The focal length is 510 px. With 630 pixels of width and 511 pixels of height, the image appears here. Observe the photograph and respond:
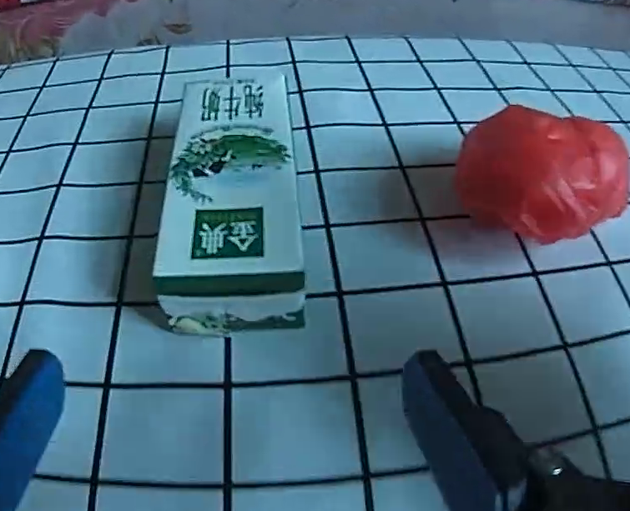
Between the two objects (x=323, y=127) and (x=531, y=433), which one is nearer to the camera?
(x=531, y=433)

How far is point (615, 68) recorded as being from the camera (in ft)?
1.178

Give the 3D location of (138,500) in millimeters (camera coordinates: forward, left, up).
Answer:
(146, 54, -81)

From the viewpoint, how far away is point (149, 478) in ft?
0.499

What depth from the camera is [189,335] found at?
0.627ft

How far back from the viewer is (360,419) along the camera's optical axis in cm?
17.1

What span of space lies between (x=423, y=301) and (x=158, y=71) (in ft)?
0.790

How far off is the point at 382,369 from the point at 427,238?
0.232 feet

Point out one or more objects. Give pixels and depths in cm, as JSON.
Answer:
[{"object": "green-and-white carton", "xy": [231, 203], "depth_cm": 18.7}]

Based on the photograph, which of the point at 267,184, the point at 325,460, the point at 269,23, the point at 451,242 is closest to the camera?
the point at 325,460

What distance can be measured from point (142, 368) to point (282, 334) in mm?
54

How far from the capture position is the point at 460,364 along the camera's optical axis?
0.187 meters

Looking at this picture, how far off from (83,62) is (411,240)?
0.277m

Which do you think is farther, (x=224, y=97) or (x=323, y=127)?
(x=323, y=127)

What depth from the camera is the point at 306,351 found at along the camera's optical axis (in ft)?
0.619

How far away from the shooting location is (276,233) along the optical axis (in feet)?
0.586

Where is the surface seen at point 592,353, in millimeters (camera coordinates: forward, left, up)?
(188, -117, -42)

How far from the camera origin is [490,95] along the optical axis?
0.314m
